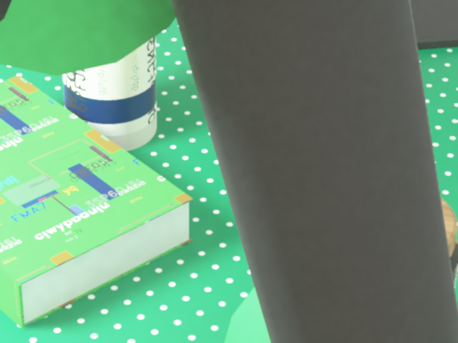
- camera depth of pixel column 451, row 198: 1008 mm
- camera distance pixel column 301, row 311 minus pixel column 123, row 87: -456 mm
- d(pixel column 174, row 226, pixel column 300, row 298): 397 mm
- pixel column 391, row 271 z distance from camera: 543 mm
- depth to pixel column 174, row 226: 944 mm
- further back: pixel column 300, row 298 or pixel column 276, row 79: pixel column 300, row 298
